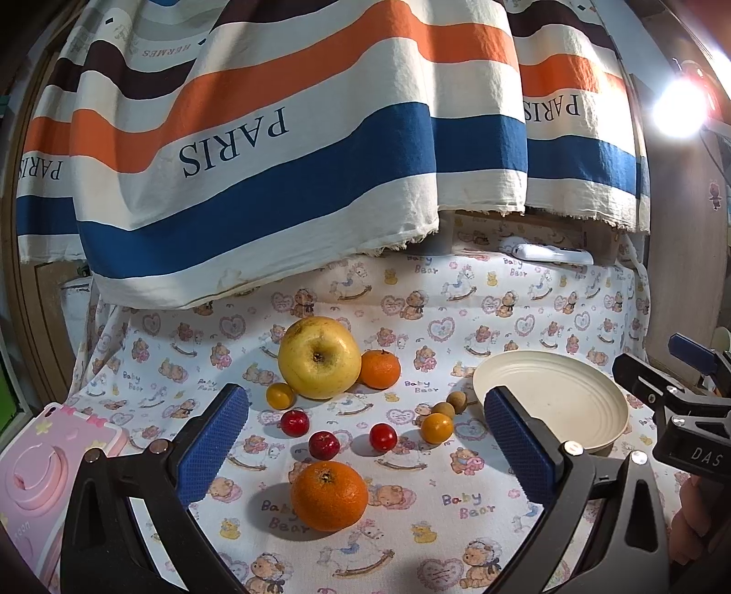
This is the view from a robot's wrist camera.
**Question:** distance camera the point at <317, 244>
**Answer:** 248 mm

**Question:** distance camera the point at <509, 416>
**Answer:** 83 mm

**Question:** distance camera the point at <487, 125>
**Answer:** 232 mm

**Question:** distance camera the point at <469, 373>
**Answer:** 340 mm

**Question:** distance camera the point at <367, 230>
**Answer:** 216 mm

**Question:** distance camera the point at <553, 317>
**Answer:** 356 mm

